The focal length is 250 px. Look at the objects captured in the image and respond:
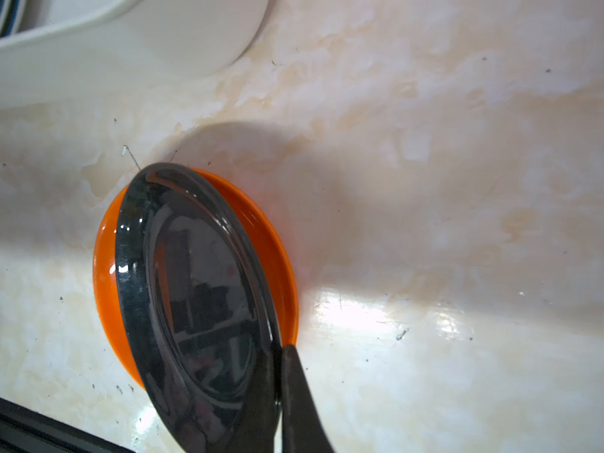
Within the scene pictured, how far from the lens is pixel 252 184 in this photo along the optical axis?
0.505 feet

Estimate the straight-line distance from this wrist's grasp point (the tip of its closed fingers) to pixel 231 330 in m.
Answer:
0.041

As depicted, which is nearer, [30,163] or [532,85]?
[532,85]

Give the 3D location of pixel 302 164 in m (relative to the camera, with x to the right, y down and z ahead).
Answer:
(0.000, -0.034, 0.146)

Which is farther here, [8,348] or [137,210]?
[8,348]

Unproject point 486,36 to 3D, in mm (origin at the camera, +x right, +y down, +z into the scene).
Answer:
(83, -80, 119)

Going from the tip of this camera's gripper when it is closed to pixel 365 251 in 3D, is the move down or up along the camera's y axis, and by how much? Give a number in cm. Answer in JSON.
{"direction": "up", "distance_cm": 3.4}

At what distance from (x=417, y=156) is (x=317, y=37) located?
0.080 meters

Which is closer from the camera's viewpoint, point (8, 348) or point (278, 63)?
point (278, 63)

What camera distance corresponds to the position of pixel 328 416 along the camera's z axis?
165 millimetres

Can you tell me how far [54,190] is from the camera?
0.634ft

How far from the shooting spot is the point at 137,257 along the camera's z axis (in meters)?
0.150

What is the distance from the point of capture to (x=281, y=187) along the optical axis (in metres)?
0.150

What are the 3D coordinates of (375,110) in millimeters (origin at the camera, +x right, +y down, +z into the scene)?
(37, -57, 134)

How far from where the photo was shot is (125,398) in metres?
0.205

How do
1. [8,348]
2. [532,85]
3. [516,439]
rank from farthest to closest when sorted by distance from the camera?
[8,348], [516,439], [532,85]

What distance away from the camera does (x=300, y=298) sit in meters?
0.158

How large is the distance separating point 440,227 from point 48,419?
0.379m

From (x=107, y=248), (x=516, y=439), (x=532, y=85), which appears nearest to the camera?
(x=532, y=85)

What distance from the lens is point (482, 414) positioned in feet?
0.474

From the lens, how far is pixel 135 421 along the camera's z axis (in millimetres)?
206

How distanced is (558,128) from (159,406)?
9.69 inches

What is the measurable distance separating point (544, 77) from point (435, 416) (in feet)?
0.537

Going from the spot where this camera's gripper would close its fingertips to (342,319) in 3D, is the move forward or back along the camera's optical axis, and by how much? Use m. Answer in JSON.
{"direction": "forward", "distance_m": 0.058}

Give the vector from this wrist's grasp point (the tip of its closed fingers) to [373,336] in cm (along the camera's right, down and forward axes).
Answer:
(5.0, 1.2, 5.5)

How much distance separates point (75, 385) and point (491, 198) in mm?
343

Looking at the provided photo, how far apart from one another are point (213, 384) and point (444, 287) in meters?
0.129
